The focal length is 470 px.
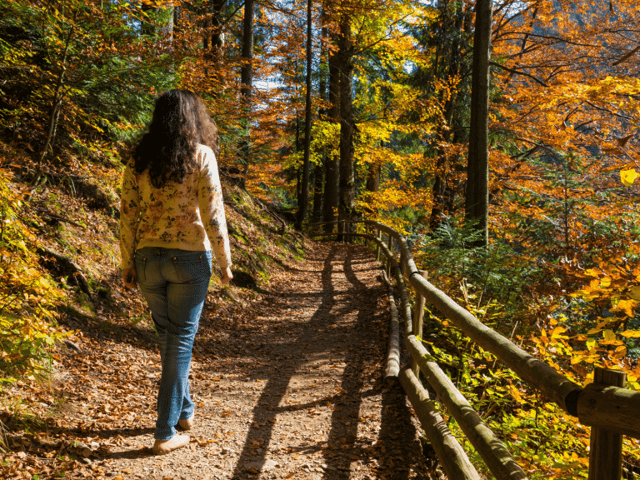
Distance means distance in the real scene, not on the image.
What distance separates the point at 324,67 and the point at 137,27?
1536 cm

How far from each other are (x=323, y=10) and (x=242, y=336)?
1417cm

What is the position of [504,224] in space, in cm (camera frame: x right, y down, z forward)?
(410, -34, 1076)

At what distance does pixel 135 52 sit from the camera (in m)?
5.53

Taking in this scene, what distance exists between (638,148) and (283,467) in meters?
14.4

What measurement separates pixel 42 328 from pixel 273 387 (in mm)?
2519

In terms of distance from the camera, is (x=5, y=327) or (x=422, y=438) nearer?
(x=5, y=327)

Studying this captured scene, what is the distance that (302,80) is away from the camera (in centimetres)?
1890

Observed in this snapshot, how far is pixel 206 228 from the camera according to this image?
310 centimetres

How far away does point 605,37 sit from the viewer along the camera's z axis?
14.6 m

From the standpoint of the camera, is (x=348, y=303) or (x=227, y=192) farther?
(x=227, y=192)

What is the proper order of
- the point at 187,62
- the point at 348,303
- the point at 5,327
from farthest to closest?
the point at 348,303 > the point at 187,62 > the point at 5,327

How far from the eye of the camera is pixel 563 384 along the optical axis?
6.24 ft

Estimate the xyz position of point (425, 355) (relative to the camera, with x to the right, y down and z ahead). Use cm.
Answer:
(85, 94, 387)

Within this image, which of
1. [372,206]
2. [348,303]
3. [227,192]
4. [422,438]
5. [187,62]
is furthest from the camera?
[372,206]

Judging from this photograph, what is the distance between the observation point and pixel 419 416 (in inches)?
141

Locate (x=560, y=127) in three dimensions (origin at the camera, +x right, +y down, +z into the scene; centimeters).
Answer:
(589, -278, 1195)

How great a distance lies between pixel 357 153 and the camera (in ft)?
65.5

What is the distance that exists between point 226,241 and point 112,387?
1969mm

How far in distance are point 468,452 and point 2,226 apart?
3.67 metres

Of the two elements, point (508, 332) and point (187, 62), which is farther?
point (187, 62)

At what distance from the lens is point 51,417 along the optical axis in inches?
125

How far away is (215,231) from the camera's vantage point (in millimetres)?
3100
